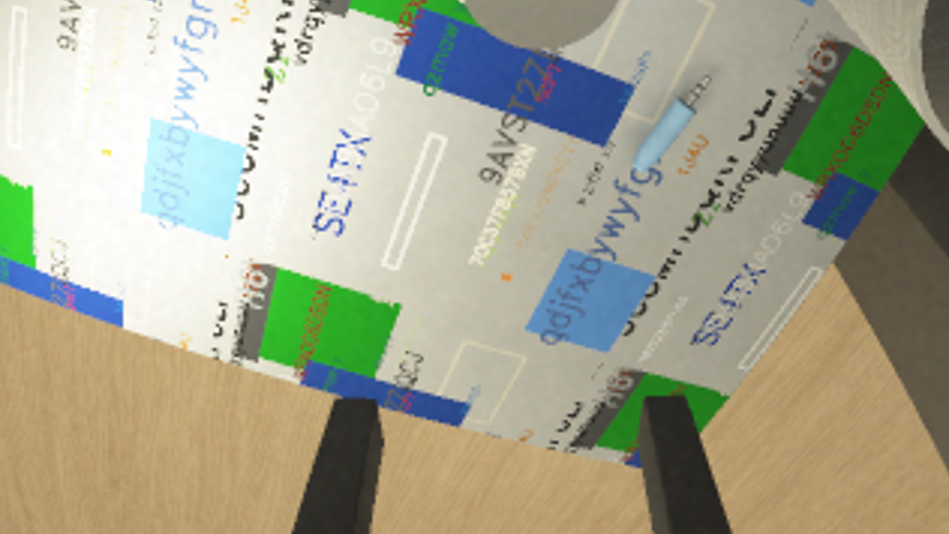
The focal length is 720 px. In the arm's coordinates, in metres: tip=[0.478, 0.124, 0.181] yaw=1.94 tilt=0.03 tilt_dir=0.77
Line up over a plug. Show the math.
Plug: at (668, 127)
Where the gripper would land: (502, 66)
Error right in the image ~ 0.062 m
Error up in the image ~ -0.021 m
Image right, in the arm's axes = (cos(yaw), sin(yaw)) = (cos(1.94), sin(1.94)) = (-0.361, 0.933)
Image up, in the arm's axes = (-sin(yaw), cos(yaw)) = (-0.933, -0.361)
Move = error right * image right + error up * image up = 0.062 * (-0.361, 0.933) + (-0.021) * (-0.933, -0.361) = (-0.003, 0.065) m
New position = tip + move = (0.478, 0.124) + (-0.003, 0.065) = (0.475, 0.189) m
Distance to move = sqrt((-0.003)**2 + 0.065**2) = 0.065 m
Lined up already (within 0.02 m)? 0.065 >= 0.02, so no
